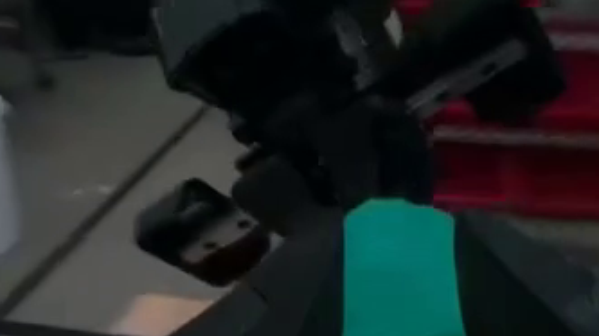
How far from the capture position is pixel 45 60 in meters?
4.278

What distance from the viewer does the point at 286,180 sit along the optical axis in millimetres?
215

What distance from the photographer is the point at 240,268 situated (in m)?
0.277

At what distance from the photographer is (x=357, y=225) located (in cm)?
17.3

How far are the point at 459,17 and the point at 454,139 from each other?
1.966 meters

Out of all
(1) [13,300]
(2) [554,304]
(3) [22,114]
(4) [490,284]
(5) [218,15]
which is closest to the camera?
(2) [554,304]

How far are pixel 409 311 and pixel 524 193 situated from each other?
1.976 metres

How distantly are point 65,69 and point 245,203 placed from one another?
183.19 inches

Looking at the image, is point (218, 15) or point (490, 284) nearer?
point (490, 284)

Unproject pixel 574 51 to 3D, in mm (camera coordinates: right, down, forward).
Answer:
(955, -404, 1922)

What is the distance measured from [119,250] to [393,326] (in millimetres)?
2415

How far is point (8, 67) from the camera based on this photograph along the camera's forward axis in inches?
166.09

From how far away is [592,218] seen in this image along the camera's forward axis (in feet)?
6.382

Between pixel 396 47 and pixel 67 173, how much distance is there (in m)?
3.052

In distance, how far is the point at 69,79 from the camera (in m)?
4.281

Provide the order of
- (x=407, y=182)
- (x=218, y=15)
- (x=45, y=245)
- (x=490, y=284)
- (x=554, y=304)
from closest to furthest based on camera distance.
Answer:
1. (x=554, y=304)
2. (x=490, y=284)
3. (x=218, y=15)
4. (x=407, y=182)
5. (x=45, y=245)

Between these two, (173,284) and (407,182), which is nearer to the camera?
(407,182)

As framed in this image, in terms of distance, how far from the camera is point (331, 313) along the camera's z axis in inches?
3.27

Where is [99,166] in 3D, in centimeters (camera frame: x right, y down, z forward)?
(-101.4, -1.3, 308.6)

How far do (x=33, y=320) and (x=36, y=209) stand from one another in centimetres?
77.3

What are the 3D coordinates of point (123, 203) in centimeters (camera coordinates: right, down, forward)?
(-79.5, 16.0, 274.7)

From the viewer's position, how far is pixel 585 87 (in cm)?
196.7

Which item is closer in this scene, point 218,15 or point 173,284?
point 218,15
